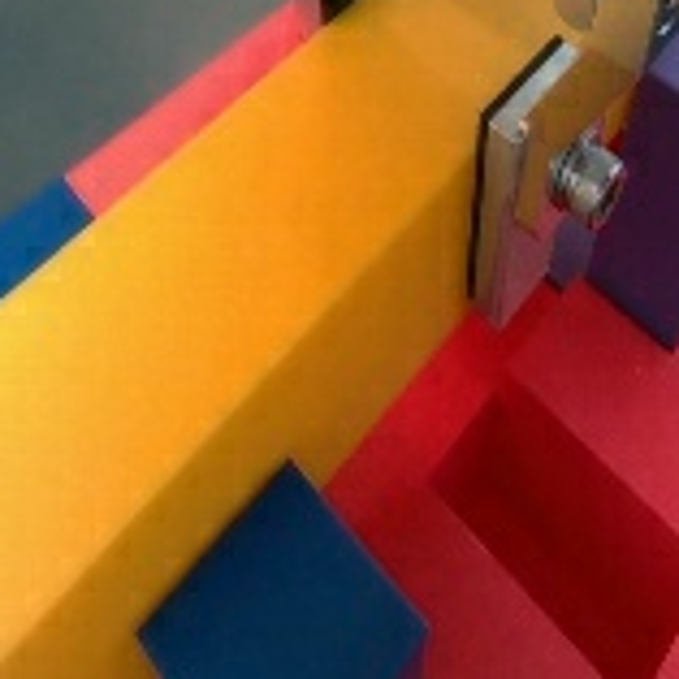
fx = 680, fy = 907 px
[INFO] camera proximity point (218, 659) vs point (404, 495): point (218, 659)
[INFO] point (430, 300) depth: 12.4 cm
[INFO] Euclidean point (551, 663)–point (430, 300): 6.9 cm
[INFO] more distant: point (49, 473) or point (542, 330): point (542, 330)
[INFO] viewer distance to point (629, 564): 17.5 cm
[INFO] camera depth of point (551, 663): 14.4 cm
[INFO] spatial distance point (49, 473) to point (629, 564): 14.7 cm
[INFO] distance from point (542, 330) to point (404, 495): 5.2 cm
